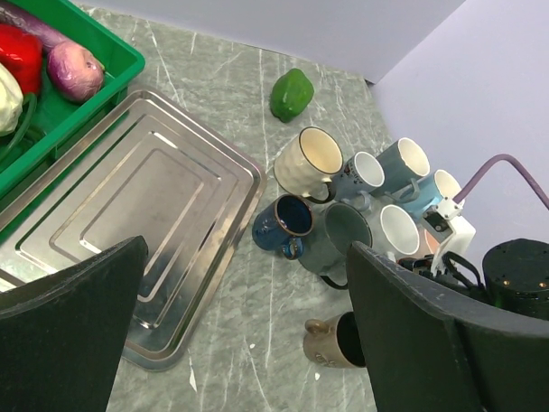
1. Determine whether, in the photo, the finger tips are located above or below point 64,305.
Above
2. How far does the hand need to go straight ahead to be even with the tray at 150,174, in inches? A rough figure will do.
About 10 in
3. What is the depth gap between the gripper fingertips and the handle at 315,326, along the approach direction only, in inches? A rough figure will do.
About 4 in
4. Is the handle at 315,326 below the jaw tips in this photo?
Yes
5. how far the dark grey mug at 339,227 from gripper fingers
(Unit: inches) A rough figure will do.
About 17 in
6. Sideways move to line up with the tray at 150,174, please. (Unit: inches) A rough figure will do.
6 in left
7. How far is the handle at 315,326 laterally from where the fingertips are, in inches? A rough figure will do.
3 in right
